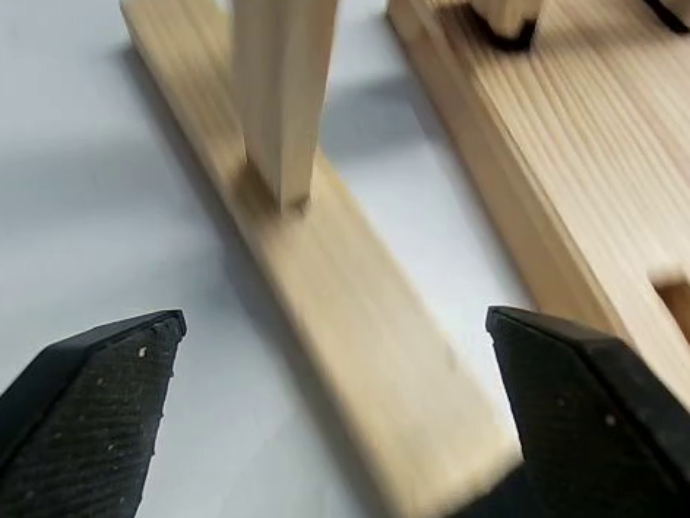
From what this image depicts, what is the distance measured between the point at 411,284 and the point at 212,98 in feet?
0.317

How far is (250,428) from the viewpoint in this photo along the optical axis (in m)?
0.121

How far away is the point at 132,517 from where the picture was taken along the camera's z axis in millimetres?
72

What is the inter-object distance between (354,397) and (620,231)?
0.102 meters

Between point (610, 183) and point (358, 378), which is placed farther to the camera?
point (610, 183)

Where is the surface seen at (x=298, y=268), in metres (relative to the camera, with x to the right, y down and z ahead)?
(-0.014, 0.003, 0.134)

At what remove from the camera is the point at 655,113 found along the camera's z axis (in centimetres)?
17.9

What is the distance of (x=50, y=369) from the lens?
0.203ft

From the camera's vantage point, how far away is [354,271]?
13.7 centimetres

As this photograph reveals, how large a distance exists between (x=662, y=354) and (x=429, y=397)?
0.070 metres

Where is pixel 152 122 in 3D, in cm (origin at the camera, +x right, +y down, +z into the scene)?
(-7.3, -5.2, 17.0)

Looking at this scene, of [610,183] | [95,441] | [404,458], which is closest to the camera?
[95,441]

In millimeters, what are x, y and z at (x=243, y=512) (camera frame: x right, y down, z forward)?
(-27, 67, 112)

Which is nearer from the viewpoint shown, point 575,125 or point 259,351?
point 259,351

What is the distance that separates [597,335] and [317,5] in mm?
76

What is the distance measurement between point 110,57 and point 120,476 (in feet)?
0.573

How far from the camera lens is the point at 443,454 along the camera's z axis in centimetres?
11.6

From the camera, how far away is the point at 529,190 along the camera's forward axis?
15.6 cm

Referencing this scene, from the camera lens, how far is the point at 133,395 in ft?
0.249

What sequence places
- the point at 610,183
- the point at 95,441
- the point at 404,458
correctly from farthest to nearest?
1. the point at 610,183
2. the point at 404,458
3. the point at 95,441

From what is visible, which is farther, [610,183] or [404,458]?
[610,183]

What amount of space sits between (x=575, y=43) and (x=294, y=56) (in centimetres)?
14.7

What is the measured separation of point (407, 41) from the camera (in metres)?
0.213
